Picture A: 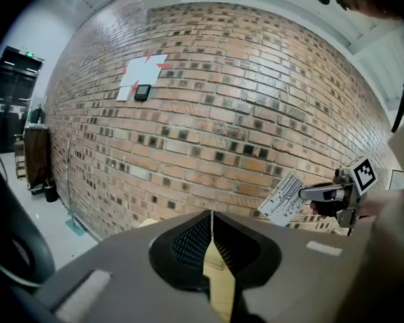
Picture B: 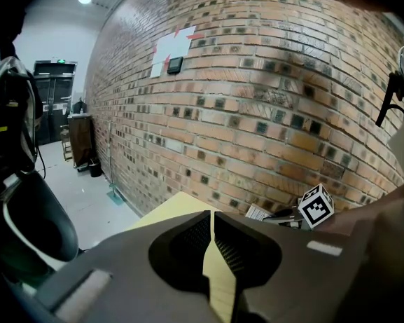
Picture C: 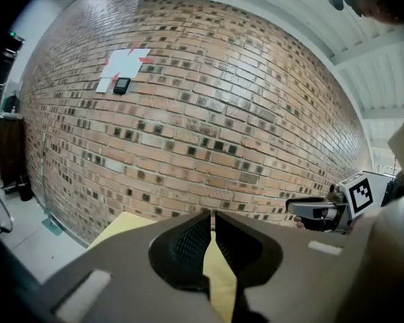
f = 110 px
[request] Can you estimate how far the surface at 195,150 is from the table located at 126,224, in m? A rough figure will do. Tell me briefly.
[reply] Approximately 0.53 m.
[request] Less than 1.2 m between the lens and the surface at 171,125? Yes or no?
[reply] Yes.
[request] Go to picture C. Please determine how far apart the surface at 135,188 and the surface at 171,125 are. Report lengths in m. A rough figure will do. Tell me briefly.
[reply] Just about 0.38 m.
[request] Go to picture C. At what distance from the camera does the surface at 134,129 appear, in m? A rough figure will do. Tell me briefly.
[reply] Estimated at 0.48 m.
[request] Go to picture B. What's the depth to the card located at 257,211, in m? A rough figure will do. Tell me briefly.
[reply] Somewhere near 0.29 m.
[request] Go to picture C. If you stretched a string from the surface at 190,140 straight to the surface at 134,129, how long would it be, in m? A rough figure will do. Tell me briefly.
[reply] Roughly 0.30 m.
